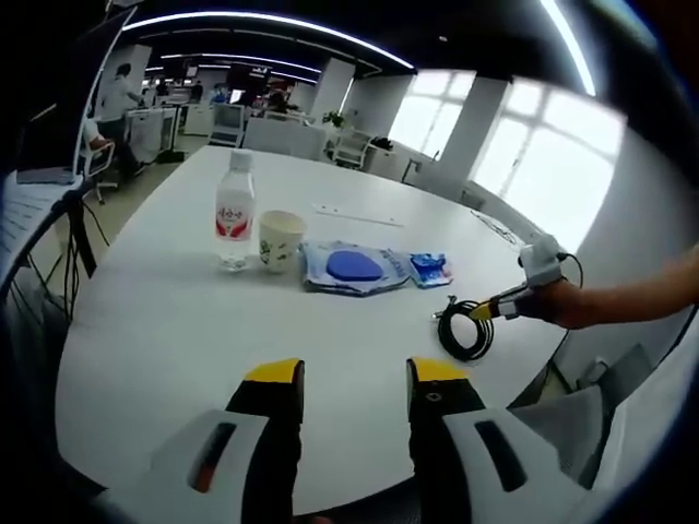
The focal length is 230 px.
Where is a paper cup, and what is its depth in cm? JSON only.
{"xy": [282, 229], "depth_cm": 30.3}
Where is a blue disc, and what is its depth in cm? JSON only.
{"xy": [351, 266], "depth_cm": 41.0}
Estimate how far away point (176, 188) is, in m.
0.440
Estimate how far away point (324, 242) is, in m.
0.445
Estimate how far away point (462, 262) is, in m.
0.657
